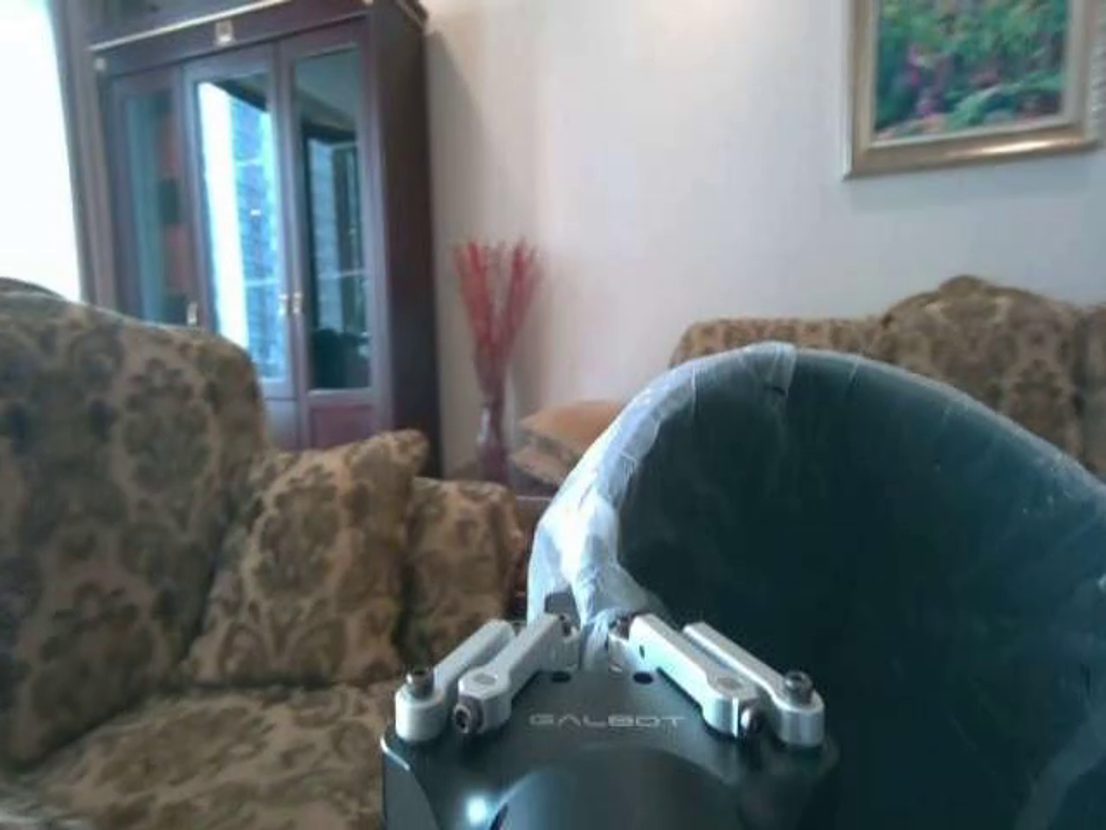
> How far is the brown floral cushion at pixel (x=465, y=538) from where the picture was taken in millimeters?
~1121 mm.
